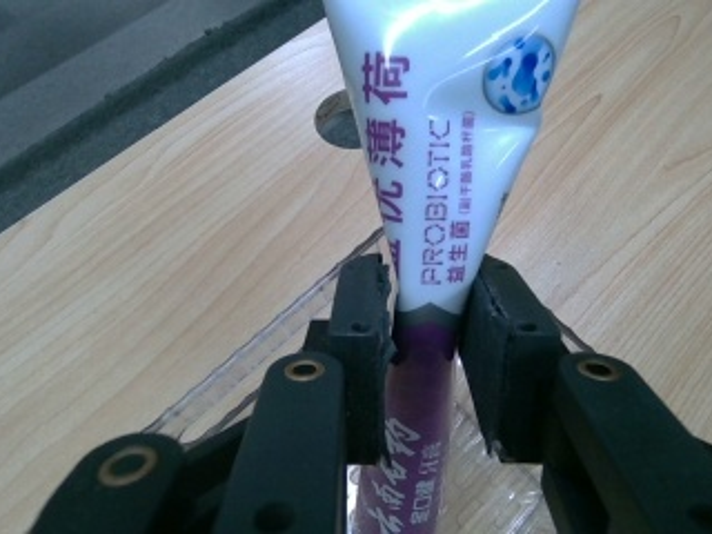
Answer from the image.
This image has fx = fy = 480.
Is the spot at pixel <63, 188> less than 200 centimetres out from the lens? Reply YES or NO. YES
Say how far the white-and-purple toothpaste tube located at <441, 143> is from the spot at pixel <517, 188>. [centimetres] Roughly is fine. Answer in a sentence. The estimated distance from the spot at pixel <517, 188> to the white-and-purple toothpaste tube located at <441, 143> is 20 centimetres.
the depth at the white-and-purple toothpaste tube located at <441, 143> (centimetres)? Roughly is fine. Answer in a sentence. The distance from the camera to the white-and-purple toothpaste tube located at <441, 143> is 8 centimetres.
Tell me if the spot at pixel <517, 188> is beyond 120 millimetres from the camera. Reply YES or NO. YES
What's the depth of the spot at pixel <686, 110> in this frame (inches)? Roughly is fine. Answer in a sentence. The camera sees the spot at pixel <686, 110> at a depth of 11 inches.
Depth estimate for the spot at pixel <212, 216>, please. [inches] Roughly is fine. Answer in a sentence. The camera sees the spot at pixel <212, 216> at a depth of 10 inches.
